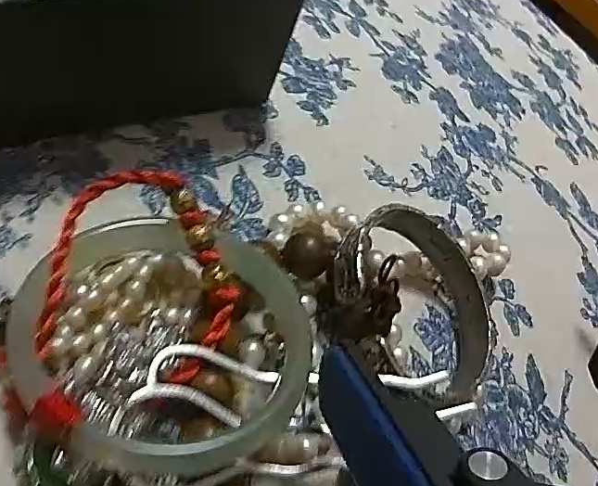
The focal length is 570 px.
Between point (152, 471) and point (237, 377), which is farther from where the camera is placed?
point (237, 377)

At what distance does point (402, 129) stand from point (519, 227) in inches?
2.60

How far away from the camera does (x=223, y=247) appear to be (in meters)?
0.148

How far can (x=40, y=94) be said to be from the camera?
153 mm

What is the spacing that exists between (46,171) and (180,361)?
0.080 metres

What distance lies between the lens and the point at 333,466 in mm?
145

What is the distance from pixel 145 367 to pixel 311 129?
12.5 cm

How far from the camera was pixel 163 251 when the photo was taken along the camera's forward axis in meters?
0.146

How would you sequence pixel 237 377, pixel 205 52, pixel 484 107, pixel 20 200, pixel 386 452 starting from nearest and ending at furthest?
pixel 386 452 < pixel 237 377 < pixel 20 200 < pixel 205 52 < pixel 484 107

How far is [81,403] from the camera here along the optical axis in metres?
0.115

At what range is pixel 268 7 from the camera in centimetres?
17.4

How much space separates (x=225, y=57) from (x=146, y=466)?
0.132 metres

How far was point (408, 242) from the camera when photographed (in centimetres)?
20.2

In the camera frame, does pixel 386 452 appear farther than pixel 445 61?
No

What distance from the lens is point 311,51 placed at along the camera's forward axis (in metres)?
0.254

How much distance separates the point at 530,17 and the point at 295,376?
38.0 cm

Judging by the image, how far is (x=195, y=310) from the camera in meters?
0.142

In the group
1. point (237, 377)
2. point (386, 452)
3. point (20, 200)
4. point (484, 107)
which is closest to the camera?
point (386, 452)

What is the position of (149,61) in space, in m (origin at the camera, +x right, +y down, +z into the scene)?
(-0.045, -0.056, 0.167)

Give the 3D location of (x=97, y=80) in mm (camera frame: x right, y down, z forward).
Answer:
(-60, -50, 161)

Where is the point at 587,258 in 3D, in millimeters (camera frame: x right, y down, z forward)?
(135, 9, 240)

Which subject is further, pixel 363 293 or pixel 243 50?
pixel 243 50

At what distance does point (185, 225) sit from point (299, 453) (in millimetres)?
65
